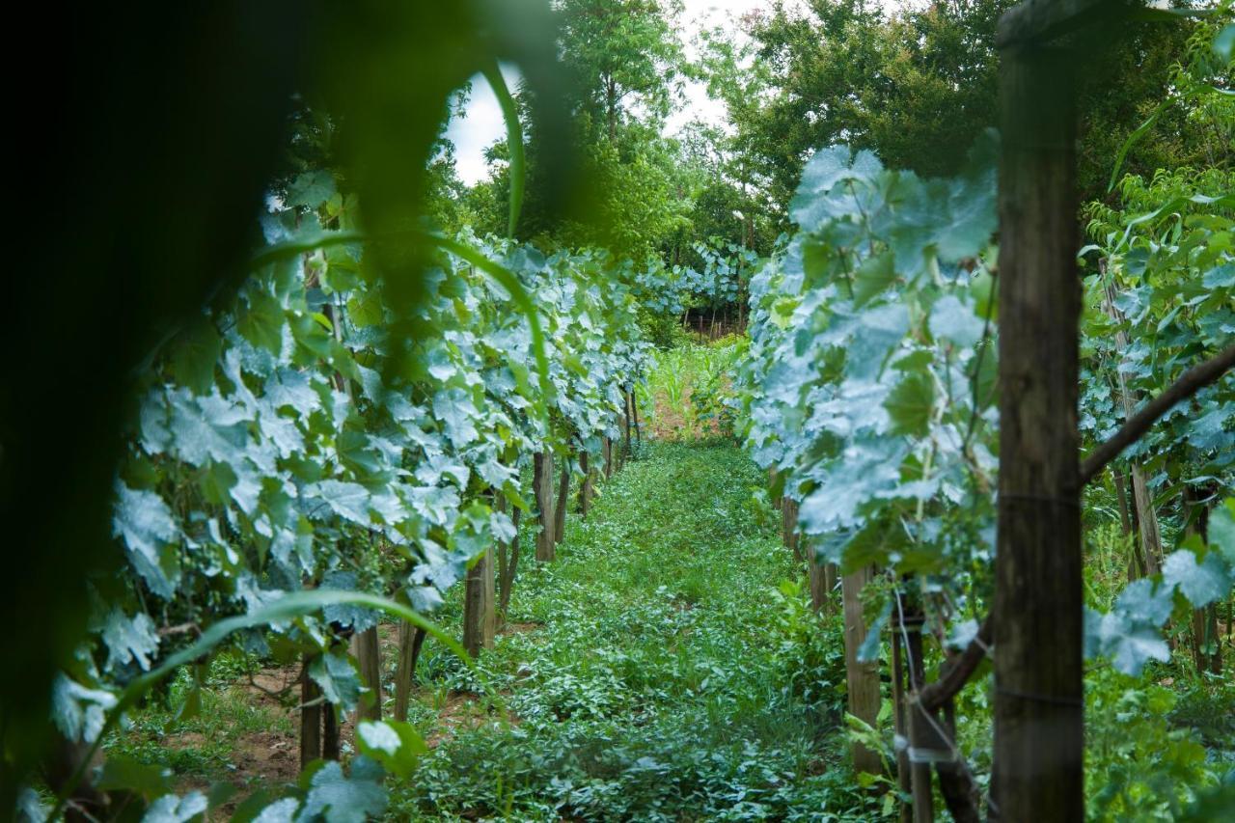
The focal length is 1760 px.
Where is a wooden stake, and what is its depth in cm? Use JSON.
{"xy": [1040, 440], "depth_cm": 360.3}
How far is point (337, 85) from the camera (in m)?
2.59
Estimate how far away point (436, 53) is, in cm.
260.9
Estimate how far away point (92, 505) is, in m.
2.52
